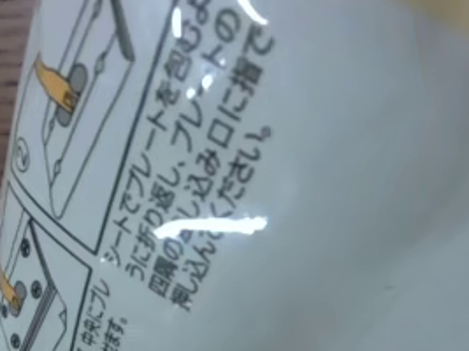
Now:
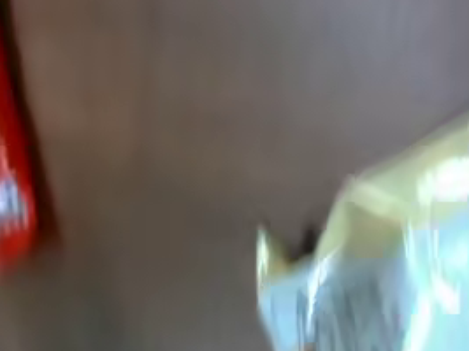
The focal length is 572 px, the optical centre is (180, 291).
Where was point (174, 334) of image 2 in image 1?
out of view
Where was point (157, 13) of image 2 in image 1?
out of view
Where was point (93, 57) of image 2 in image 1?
out of view
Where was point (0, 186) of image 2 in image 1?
out of view
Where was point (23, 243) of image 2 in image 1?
out of view
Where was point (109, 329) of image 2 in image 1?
out of view
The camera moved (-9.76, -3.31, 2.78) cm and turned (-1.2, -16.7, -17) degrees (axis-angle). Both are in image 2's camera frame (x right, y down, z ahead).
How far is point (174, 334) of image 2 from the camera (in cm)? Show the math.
In image 1: out of view, so can't triangulate
Depth ≈ 22.9 cm
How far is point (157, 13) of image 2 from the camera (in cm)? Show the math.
In image 1: out of view, so can't triangulate
Depth ≈ 20.7 cm
